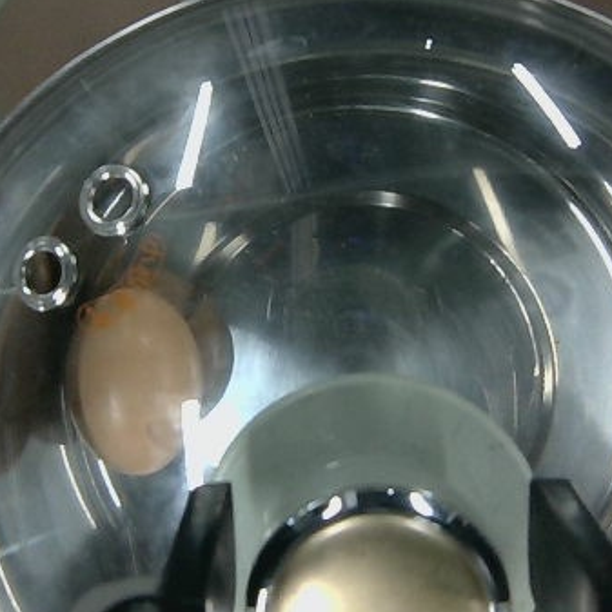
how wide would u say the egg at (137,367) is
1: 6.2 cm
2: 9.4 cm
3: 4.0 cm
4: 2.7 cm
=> 3: 4.0 cm
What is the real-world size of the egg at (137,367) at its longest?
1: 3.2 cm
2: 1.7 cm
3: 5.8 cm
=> 3: 5.8 cm
